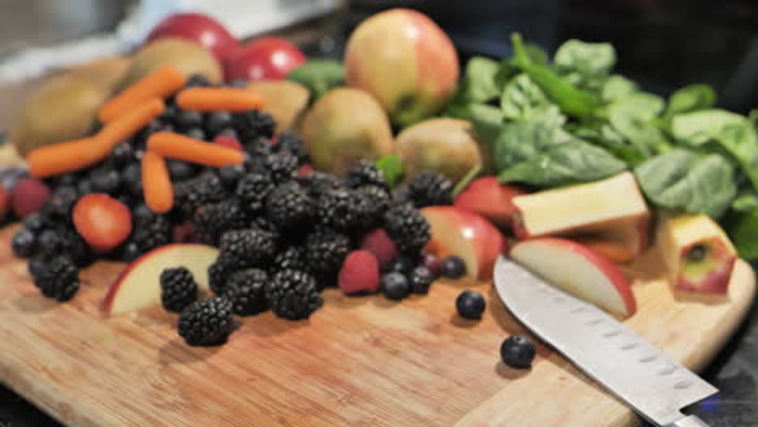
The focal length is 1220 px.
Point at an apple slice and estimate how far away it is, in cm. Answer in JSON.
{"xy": [580, 207], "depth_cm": 62.2}
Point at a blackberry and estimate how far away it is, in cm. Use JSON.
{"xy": [248, 248], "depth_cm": 59.1}
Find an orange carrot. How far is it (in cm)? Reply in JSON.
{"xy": [193, 149], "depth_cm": 65.0}
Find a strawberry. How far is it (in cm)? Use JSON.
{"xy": [102, 220], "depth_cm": 63.5}
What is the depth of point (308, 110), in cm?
71.7
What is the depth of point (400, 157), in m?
0.684
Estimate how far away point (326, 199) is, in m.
0.606
